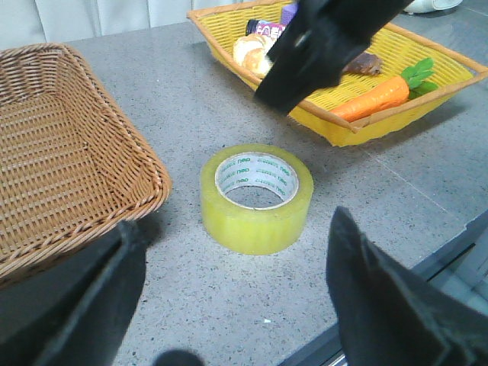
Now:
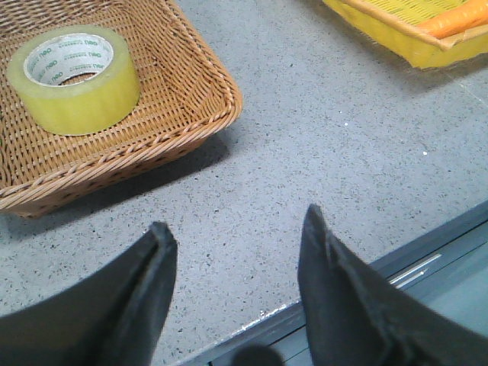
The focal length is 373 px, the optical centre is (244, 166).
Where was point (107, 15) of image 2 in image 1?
[39, 102]
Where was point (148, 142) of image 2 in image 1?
[67, 233]
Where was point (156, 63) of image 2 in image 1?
[87, 148]
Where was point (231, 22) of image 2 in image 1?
[165, 107]
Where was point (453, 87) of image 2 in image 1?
[370, 162]
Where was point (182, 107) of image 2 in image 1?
[112, 191]
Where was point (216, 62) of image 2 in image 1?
[146, 146]
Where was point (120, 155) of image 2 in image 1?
[36, 248]
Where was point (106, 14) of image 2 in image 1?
[37, 101]
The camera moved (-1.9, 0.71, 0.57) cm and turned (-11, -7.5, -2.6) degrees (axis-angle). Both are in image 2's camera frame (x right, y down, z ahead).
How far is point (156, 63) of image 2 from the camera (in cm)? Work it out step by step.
Match in image 1: (87, 148)
Lens distortion: small
With the camera's turn undone = (87, 148) rotated by (11, 7.5, 2.6) degrees = (141, 71)
Shift in x = 141 - 156 = -15 px
Pixels from centre = 141 - 244 = -103 px
Depth = (focal length · move right - pixels from centre · move ahead) / shift = (373 · (-1.9) - (-103) · 0.57) / (-15) = (-708.7 - (-58.71)) / (-15) = -649.99 / (-15) = 43.3 cm
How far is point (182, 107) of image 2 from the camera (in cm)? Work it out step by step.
Match in image 1: (112, 191)
Lens distortion: small
With the camera's turn undone = (112, 191) rotated by (11, 7.5, 2.6) degrees = (165, 115)
Shift in x = 165 - 182 = -17 px
Pixels from centre = 165 - 244 = -79 px
Depth = (focal length · move right - pixels from centre · move ahead) / shift = (373 · (-1.9) - (-79) · 0.57) / (-17) = (-708.7 - (-45.03)) / (-17) = -663.67 / (-17) = 39.0 cm
